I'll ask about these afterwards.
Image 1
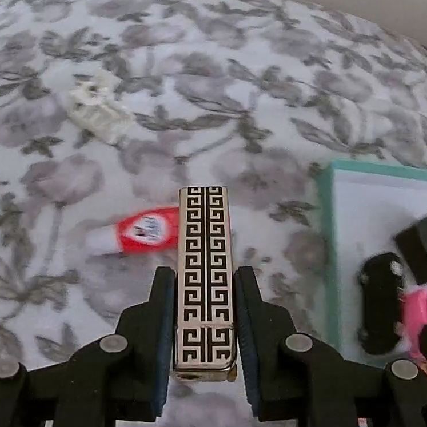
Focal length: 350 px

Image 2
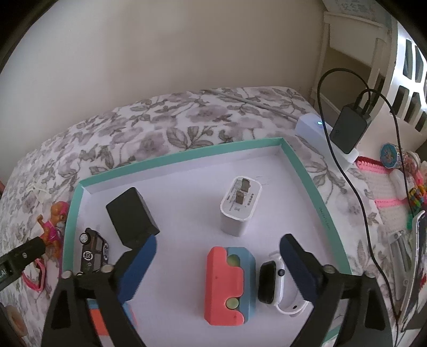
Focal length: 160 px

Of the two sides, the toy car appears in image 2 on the left.
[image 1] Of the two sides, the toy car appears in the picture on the right.
